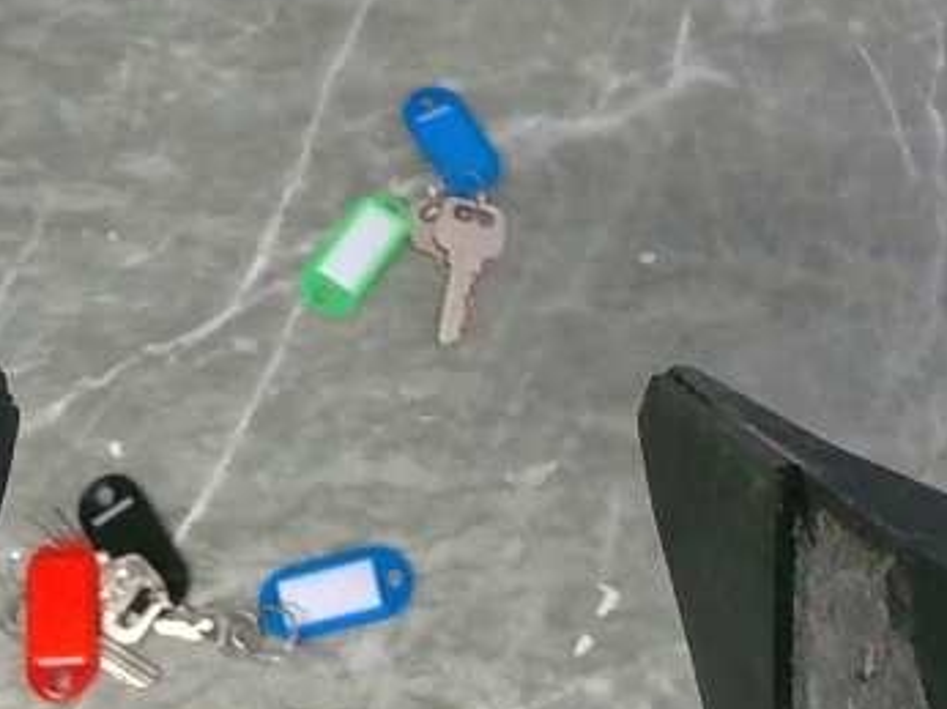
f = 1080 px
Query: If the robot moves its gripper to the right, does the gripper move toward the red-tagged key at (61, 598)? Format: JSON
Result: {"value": false}
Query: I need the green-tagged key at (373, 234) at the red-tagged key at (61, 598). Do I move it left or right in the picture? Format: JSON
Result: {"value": "left"}
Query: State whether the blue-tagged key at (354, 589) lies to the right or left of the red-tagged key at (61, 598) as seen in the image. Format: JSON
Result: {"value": "right"}
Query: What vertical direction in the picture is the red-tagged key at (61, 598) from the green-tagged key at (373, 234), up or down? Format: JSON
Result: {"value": "down"}
